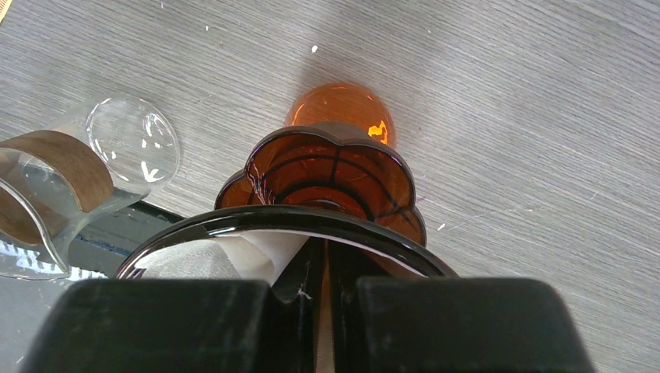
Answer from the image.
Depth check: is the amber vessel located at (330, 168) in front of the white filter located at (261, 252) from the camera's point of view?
No.
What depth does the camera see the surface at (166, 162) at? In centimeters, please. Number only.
29.8
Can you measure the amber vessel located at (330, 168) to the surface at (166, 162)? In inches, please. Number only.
8.4
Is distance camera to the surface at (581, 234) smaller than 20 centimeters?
No.
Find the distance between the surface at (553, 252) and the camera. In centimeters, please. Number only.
30.8
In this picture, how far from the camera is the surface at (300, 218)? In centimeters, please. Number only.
9.0
